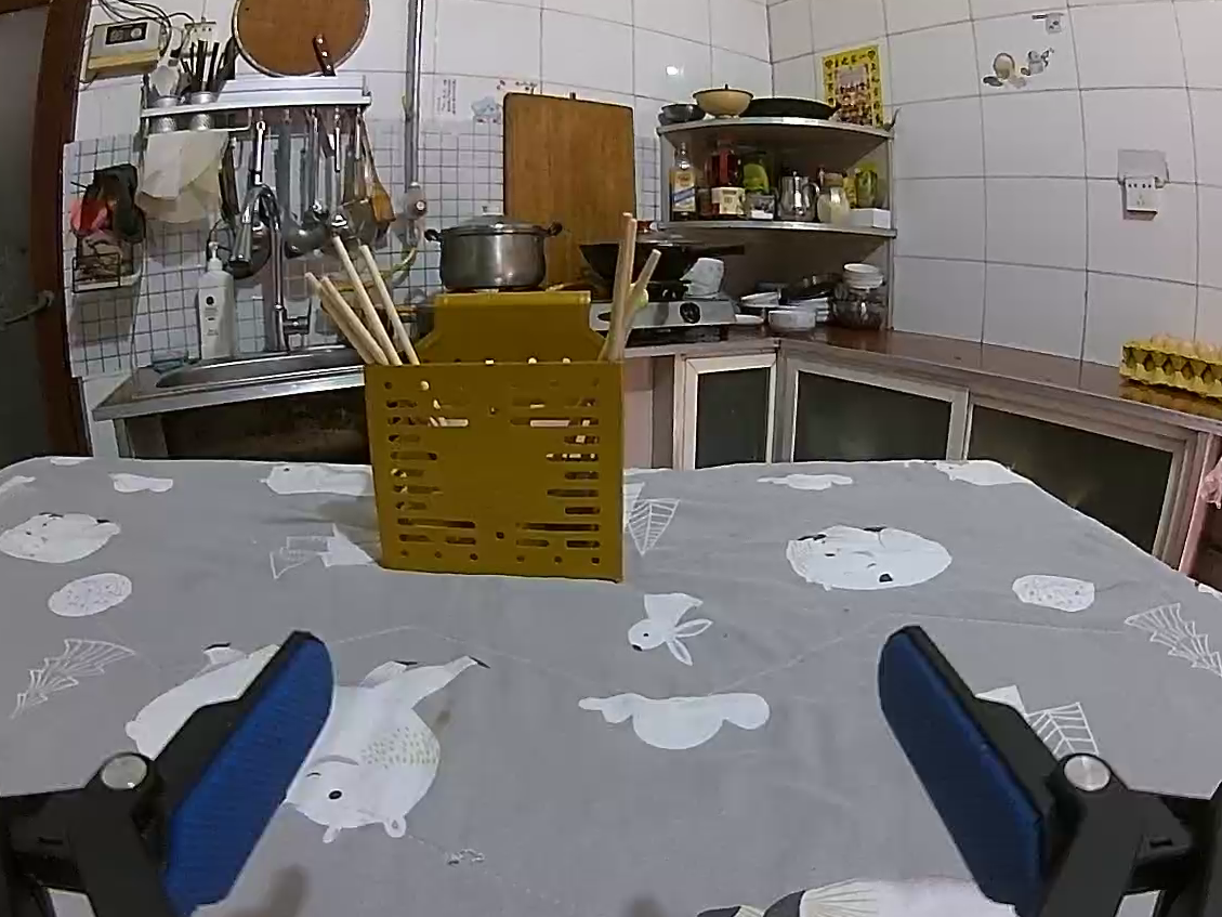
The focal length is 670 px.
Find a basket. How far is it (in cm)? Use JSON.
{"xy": [494, 442], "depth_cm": 38.1}
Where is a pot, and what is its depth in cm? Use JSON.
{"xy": [494, 251], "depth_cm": 142.2}
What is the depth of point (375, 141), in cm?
157.6
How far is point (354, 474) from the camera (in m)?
0.545
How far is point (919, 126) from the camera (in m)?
1.737
